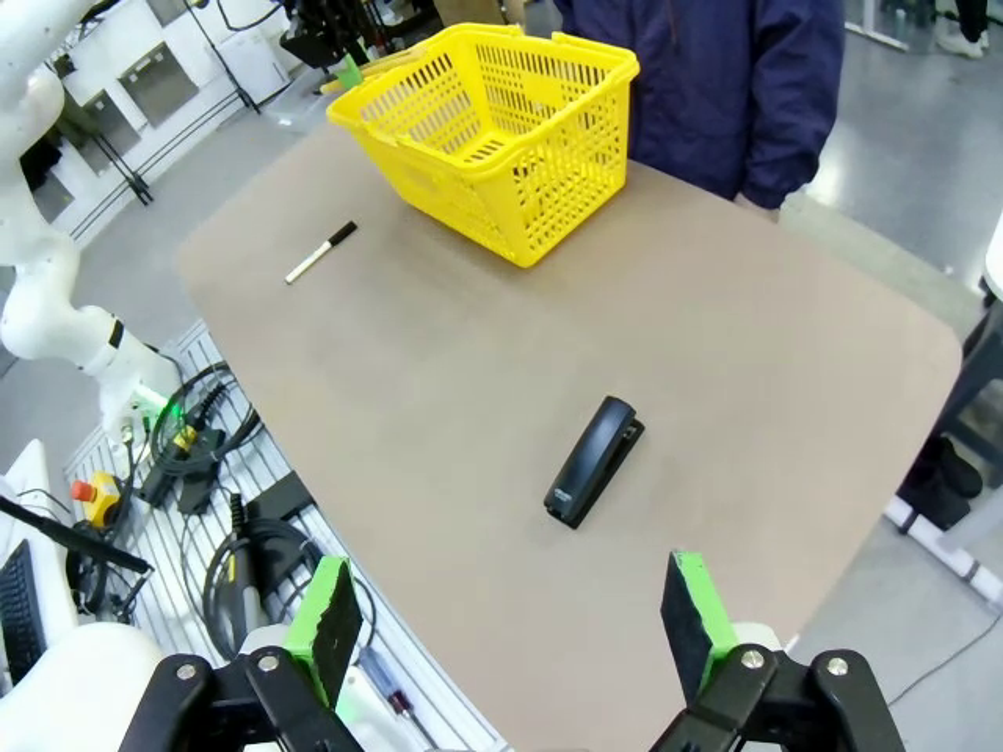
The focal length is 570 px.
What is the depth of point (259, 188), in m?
1.01
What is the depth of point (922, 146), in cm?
177.9
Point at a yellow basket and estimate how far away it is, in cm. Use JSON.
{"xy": [517, 93], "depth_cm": 73.4}
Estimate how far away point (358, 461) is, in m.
0.61
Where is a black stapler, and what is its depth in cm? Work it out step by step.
Pixel: (615, 430)
Edge pixels: (558, 517), (629, 406)
Span in pixels = √((629 − 558)² + (517 − 406)²) = 132 px
Real span ≈ 11.4 cm
Distance from the camera = focal length × real span ÷ span in pixels = 570 × 11.4 ÷ 132 = 49.2 cm
